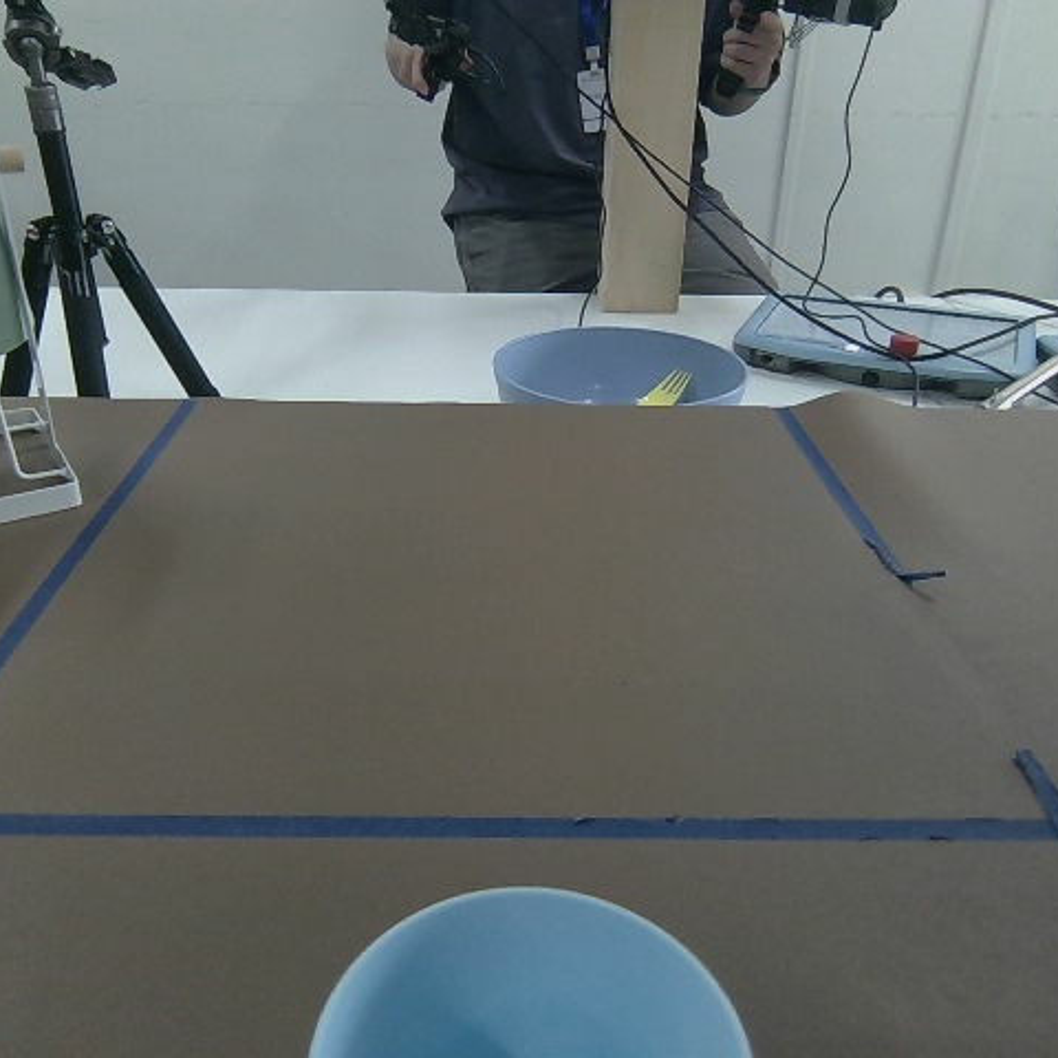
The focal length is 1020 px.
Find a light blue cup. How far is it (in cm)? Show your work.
Pixel: (499, 970)
Endpoints: (347, 973), (708, 973)
Size in the image = 708 - 347 = 361 px
Real size ~ 6.7 cm
Distance = focal length * real size / size in the image = 1020 * 6.7 / 361 = 18.9 cm
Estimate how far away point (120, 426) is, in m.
0.65
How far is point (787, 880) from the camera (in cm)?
32.5
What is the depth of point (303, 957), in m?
0.29
